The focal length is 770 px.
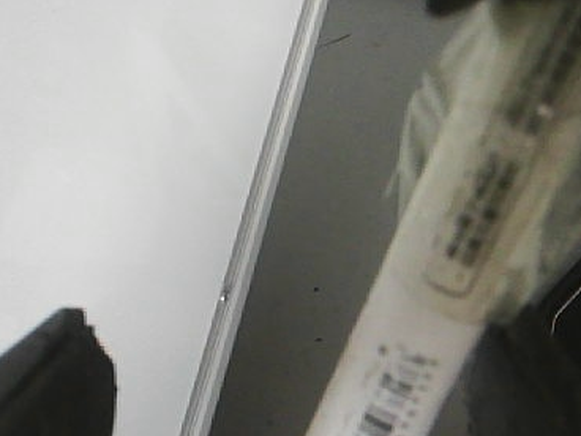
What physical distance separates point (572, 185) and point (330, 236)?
1029mm

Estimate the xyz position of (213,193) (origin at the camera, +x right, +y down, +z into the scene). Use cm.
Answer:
(-3.8, -1.2, 38.8)

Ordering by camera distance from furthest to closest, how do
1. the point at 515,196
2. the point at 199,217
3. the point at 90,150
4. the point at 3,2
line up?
the point at 199,217 > the point at 90,150 > the point at 3,2 > the point at 515,196

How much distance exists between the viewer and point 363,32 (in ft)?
3.887

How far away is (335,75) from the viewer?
3.855ft

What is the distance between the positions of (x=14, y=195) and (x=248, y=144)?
0.134 meters

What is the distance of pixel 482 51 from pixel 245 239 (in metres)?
0.323

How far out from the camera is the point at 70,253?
0.327m

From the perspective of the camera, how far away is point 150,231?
35.9 cm

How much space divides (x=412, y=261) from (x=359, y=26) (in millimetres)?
1138

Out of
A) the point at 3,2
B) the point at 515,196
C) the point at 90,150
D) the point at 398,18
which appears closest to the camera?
the point at 515,196

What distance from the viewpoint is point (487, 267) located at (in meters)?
0.093

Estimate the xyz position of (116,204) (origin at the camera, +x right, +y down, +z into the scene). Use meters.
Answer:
(-0.077, -0.006, 0.343)

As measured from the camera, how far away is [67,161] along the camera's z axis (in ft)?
1.062

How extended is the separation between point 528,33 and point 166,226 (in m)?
0.297

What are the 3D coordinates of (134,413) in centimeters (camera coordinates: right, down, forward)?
(-7.1, 8.9, 35.8)

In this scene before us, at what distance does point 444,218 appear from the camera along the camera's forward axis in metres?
0.092

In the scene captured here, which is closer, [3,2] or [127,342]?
[3,2]

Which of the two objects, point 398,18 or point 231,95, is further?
point 398,18

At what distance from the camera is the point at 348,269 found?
3.621 feet

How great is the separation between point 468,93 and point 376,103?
1.086 m

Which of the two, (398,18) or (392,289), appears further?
(398,18)

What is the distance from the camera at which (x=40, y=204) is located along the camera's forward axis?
31.5 centimetres
